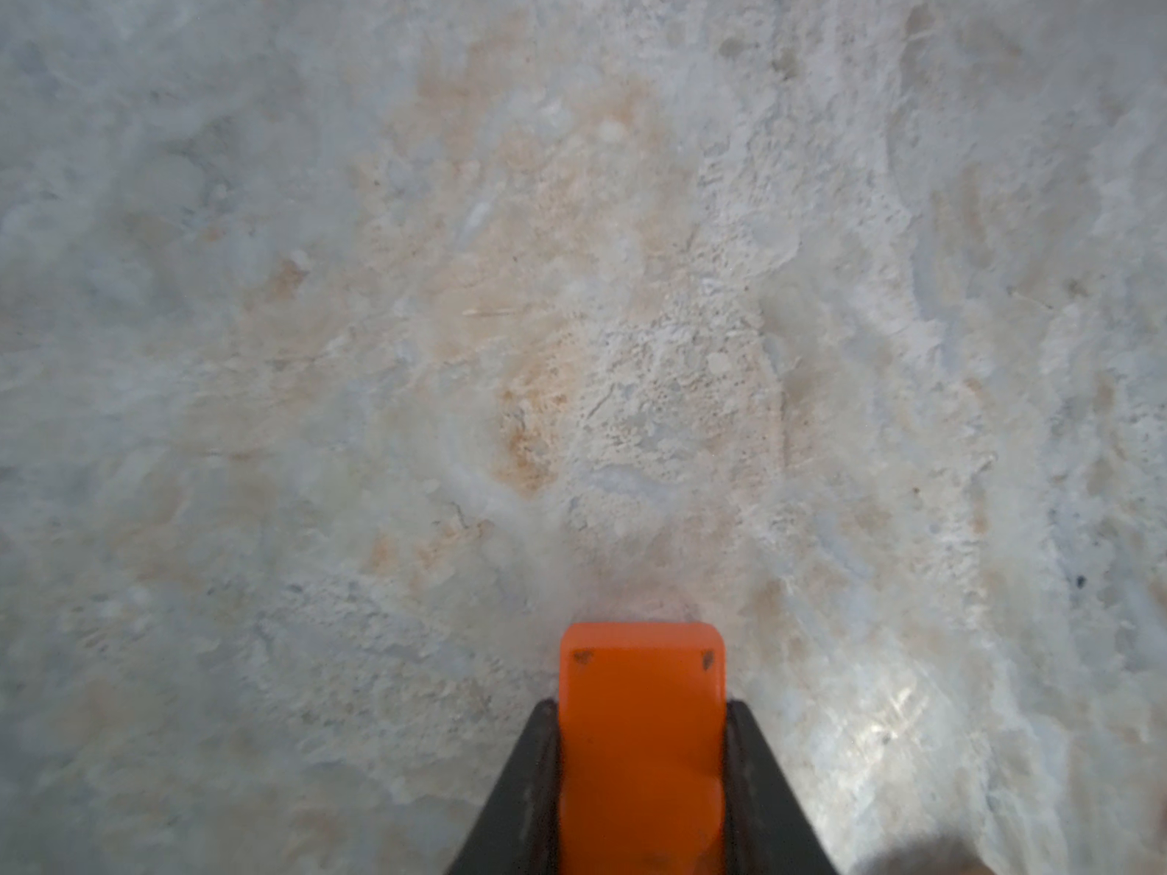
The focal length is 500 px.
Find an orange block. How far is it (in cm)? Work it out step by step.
Location: (640, 674)
Edges: (561, 748), (721, 748)
Span in the image = 721 - 561 = 160 px
True span ≈ 2.7 cm
Depth = focal length * true span / span in the image = 500 * 2.7 / 160 = 8.4 cm
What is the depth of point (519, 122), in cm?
11.1
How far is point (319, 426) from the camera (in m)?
0.10
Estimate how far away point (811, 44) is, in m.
0.12
